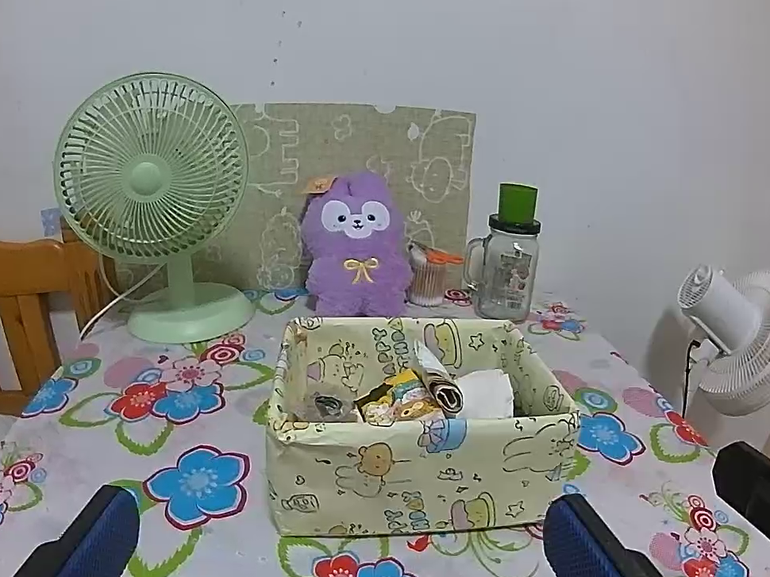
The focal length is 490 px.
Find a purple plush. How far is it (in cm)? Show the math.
Position in the image: (353, 227)
Endpoints: (310, 251), (403, 241)
Size in the image = sqrt((403 - 310)^2 + (251 - 241)^2) = 94 px
True size: about 12.6 cm
Depth = focal length * true size / size in the image = 490 * 12.6 / 94 = 65.7 cm
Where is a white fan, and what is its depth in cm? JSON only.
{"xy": [754, 321], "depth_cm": 62.6}
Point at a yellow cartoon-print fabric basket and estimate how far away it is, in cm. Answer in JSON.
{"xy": [454, 475], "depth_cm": 28.9}
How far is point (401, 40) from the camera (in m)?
0.60
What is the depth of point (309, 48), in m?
0.60
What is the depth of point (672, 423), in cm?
43.1
